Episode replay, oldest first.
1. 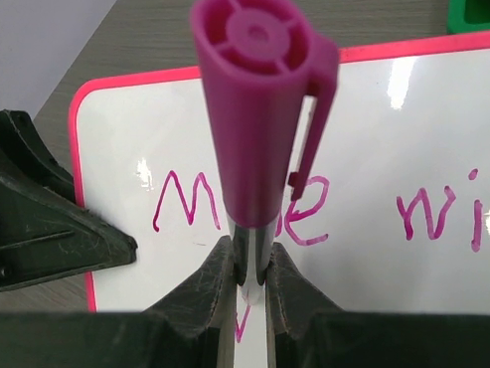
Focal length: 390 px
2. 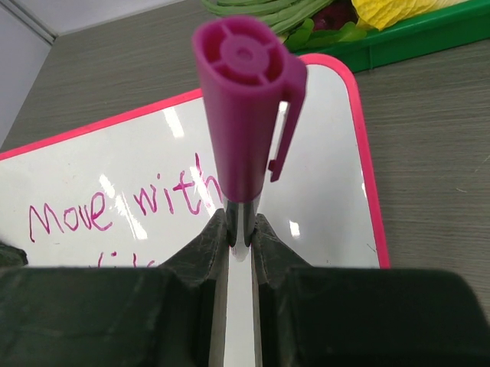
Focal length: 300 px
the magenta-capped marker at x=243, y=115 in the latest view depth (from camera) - 4.4 cm
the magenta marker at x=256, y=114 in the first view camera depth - 4.7 cm
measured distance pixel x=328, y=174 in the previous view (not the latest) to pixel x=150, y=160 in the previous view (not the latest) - 9.6 cm
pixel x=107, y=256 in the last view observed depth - 24.5 cm
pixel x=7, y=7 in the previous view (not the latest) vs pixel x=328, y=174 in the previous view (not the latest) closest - pixel x=328, y=174 in the previous view (not the latest)
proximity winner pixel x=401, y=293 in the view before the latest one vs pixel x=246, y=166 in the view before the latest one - pixel x=246, y=166 in the view before the latest one
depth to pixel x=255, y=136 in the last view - 5.0 cm
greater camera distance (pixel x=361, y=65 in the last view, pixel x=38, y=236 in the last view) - pixel x=361, y=65 in the last view
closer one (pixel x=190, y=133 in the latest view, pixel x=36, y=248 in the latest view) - pixel x=190, y=133 in the latest view
